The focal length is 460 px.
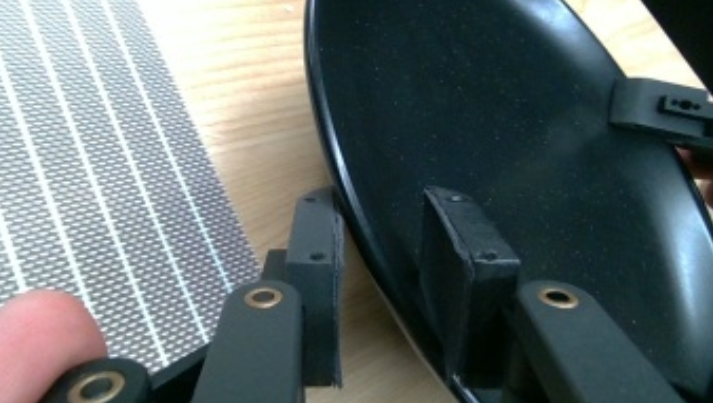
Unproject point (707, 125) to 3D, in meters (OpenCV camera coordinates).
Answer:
(0.167, -0.036, 0.222)

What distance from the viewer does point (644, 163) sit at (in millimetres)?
226

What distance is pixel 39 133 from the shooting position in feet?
0.445

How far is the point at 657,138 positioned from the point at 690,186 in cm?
2.8

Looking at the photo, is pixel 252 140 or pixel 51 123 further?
pixel 252 140

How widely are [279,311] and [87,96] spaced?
0.123 metres

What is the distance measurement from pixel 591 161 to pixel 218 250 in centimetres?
17.5

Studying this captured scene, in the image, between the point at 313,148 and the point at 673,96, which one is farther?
the point at 673,96

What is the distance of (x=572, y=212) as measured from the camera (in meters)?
0.201

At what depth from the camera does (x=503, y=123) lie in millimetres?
201

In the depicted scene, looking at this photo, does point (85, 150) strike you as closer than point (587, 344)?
No

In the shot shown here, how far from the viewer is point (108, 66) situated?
15.6 centimetres

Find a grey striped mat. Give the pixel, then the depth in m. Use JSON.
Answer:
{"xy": [22, 138], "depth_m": 0.133}

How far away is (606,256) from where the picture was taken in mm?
198

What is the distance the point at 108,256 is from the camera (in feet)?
0.430

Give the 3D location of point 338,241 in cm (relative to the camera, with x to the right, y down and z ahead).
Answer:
(-0.3, 0.8, 8.8)

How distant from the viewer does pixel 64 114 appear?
0.141 metres

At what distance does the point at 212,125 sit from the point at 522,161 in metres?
0.128
